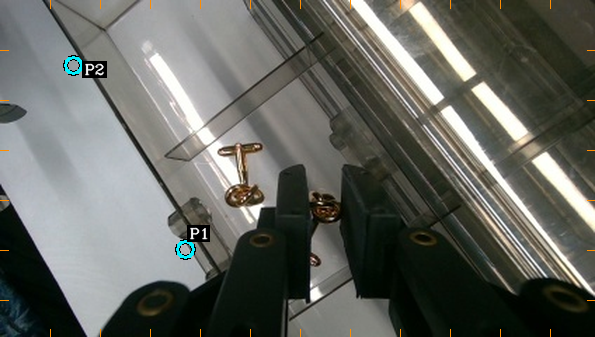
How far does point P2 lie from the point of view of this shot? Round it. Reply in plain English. 21 centimeters from the camera.
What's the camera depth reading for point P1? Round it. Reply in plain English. The camera is 20 centimeters from point P1.
